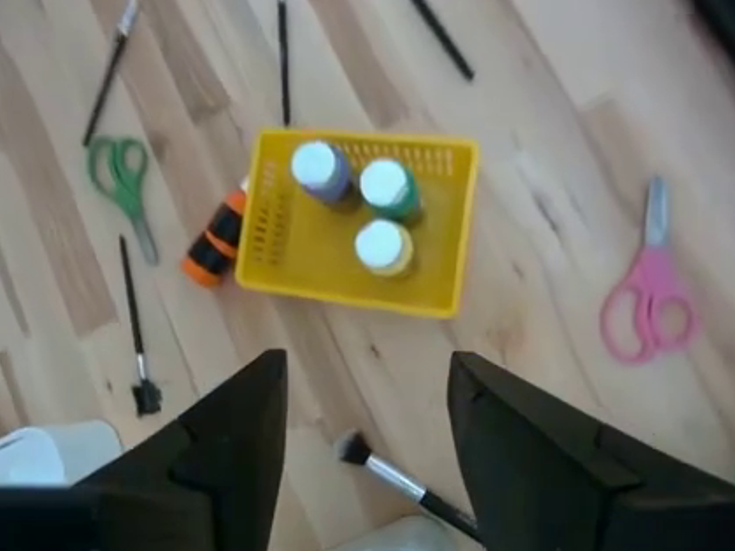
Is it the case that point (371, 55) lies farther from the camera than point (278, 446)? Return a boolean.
True

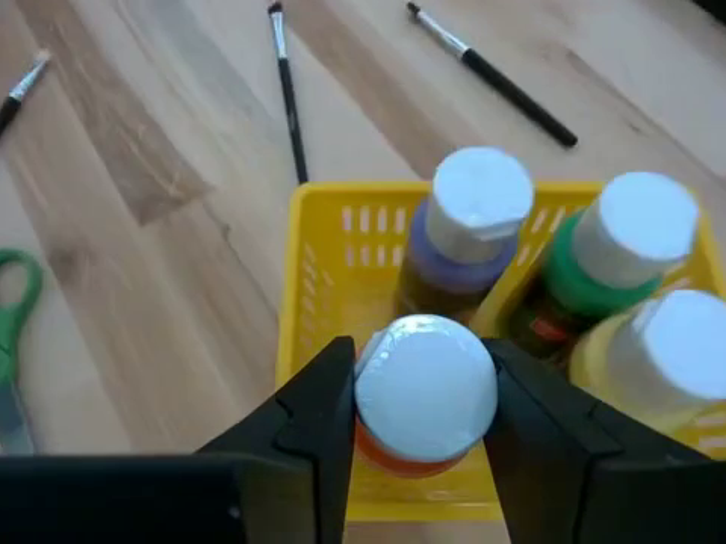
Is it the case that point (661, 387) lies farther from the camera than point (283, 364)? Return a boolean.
False

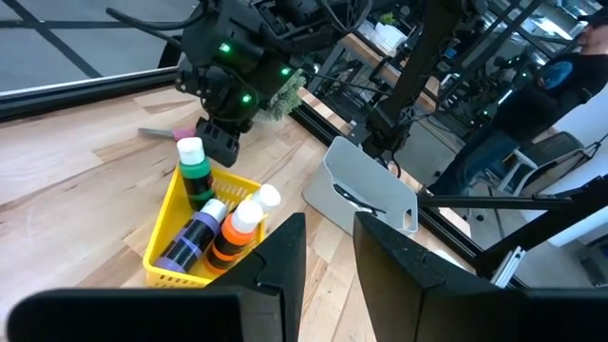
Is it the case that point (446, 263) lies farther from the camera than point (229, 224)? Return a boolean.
False

